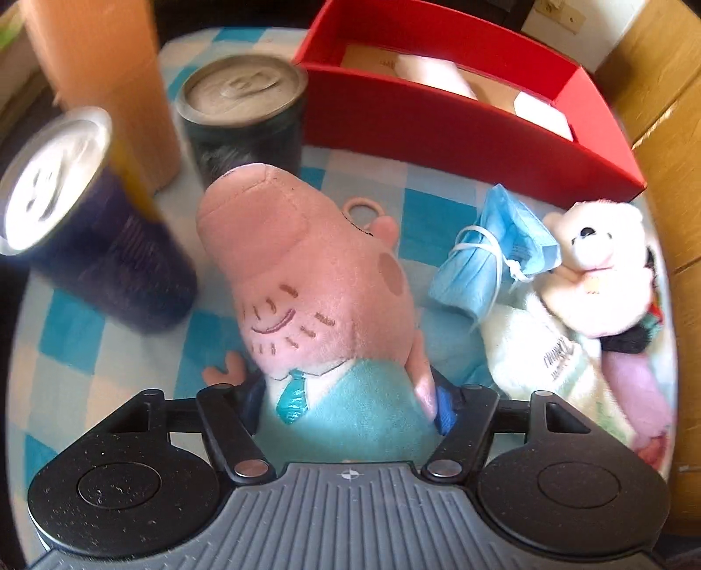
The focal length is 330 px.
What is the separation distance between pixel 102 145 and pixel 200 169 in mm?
49

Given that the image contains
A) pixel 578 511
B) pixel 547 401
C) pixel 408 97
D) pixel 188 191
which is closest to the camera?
pixel 578 511

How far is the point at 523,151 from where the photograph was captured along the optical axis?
17.4 cm

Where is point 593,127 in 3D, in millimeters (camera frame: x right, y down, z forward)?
(245, -169, 227)

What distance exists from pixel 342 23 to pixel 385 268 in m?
0.29

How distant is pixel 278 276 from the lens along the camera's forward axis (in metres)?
0.10

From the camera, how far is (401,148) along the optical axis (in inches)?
7.76

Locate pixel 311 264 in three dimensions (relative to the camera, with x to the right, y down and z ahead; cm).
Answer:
(-1.2, -1.0, 10.0)

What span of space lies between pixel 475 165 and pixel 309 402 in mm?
186

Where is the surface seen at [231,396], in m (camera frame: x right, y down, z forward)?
(-0.037, 0.031, 0.095)

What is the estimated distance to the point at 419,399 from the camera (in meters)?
0.10

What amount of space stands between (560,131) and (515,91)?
0.08m

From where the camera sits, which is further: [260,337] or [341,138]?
[341,138]

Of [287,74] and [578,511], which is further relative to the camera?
[287,74]

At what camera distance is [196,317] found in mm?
163

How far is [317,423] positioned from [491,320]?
0.12 metres

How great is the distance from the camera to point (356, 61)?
0.25 m

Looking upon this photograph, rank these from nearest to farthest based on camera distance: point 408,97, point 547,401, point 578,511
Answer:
1. point 578,511
2. point 547,401
3. point 408,97

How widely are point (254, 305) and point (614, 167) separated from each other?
241 mm

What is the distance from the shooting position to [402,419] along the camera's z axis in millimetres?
92

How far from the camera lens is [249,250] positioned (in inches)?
3.90

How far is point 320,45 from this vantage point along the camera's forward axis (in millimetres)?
183

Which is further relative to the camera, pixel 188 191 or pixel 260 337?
pixel 188 191
